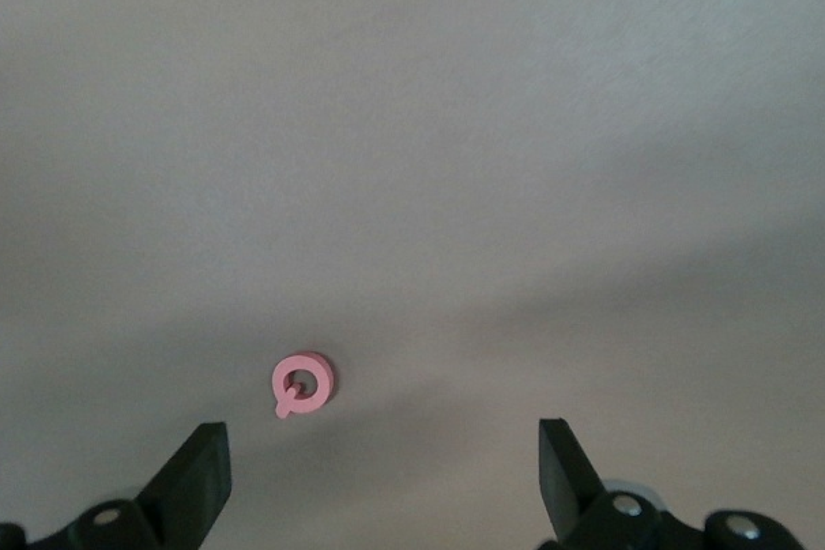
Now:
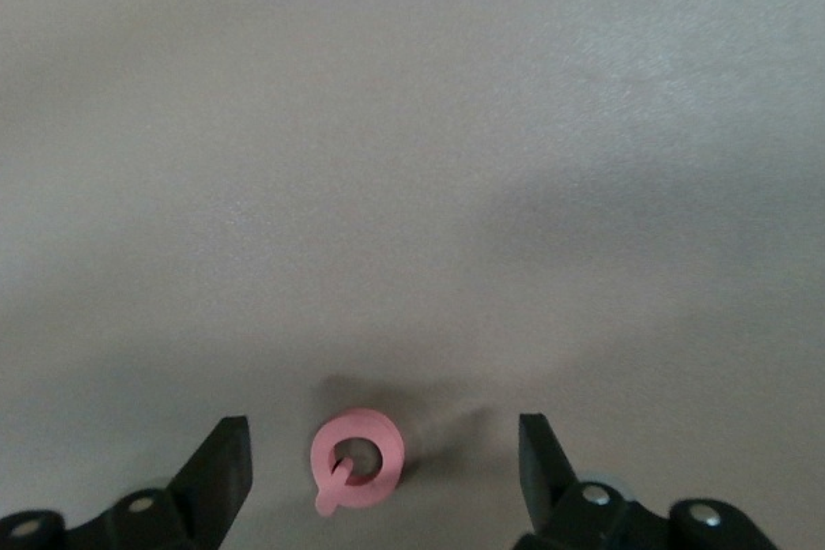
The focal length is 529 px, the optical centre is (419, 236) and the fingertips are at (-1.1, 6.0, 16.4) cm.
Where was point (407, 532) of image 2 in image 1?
[335, 430]
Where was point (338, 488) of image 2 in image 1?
[290, 400]
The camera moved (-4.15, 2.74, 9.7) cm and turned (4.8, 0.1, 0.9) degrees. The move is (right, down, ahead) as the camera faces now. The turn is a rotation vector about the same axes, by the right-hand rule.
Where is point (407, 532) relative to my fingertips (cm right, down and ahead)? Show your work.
Same point in image 1: (335, 430)
Lens distortion: small
Corrected for the turn = (335, 430) rotated by (-4.8, -0.1, -0.9) degrees = (335, 483)
Parallax in x = 335 - 407 = -72 px
Pixels from centre = 335 - 419 = -84 px
Depth = (focal length * move right - pixels from centre * move ahead) / parallax = (529 * (-4.15) - (-84) * 9.7) / (-72) = (-2195.35 - (-814.8)) / (-72) = -1380.55 / (-72) = 19.2 cm
Right of the camera: about -0.4 cm
Down from the camera: about 10.9 cm
Offset = (right, down, depth) - fingertips = (-0.4, 10.9, 19.2) - (-1.1, 6.0, 16.4) = (0.7, 4.9, 2.8) cm
If I closed now, would that point be between the fingertips? no
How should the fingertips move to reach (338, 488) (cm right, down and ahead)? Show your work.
Same point in image 1: (290, 400)
Lens distortion: small
Corrected for the turn = (290, 400) rotated by (-4.8, -0.1, -0.9) degrees = (288, 452)
Parallax in x = 288 - 338 = -50 px
Pixels from centre = 288 - 419 = -131 px
Depth = (focal length * move right - pixels from centre * move ahead) / parallax = (529 * (-4.15) - (-131) * 9.7) / (-50) = (-2195.35 - (-1270.7)) / (-50) = -924.65 / (-50) = 18.5 cm
Right of the camera = (x - centre x) * depth / focal length = (338 - 419) * 18.5 / 529 = -2.8 cm
Down from the camera = (y - centre y) * depth / focal length = (488 - 236) * 18.5 / 529 = 8.8 cm
Offset = (right, down, depth) - fingertips = (-2.8, 8.8, 18.5) - (-1.1, 6.0, 16.4) = (-1.7, 2.8, 2.1) cm
If I closed now, would that point be between the fingertips? no
